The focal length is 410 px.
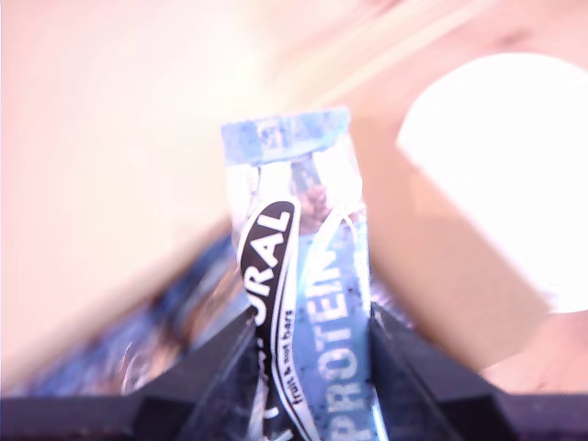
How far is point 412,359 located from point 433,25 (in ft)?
1.17

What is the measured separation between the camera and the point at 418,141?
31.0cm

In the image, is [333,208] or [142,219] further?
[142,219]

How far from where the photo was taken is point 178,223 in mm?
289

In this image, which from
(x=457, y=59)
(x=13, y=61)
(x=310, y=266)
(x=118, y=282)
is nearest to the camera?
(x=310, y=266)

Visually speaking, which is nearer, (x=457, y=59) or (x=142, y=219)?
(x=142, y=219)

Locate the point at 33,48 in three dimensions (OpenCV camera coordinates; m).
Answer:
(-0.204, -0.136, 0.318)

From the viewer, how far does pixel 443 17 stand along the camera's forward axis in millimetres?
373

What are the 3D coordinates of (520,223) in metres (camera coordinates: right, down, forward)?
(0.164, -0.001, 0.312)

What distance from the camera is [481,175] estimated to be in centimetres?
32.1

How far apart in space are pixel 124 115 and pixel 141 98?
0.02 meters

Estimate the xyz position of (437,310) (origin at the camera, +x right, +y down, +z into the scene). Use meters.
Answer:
(0.081, 0.050, 0.245)

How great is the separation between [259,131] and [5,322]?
0.773 feet

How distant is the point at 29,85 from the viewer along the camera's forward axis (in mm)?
308

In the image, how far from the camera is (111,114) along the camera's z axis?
30.9 cm

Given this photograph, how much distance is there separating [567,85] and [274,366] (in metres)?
0.34

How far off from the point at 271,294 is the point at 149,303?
6.24 inches

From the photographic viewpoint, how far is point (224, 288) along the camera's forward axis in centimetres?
24.9

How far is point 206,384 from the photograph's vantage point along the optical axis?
0.08 m

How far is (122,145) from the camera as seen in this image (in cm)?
30.1

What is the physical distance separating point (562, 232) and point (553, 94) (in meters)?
0.11

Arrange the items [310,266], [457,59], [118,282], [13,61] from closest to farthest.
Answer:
[310,266]
[118,282]
[13,61]
[457,59]

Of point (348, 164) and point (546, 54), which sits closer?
point (348, 164)
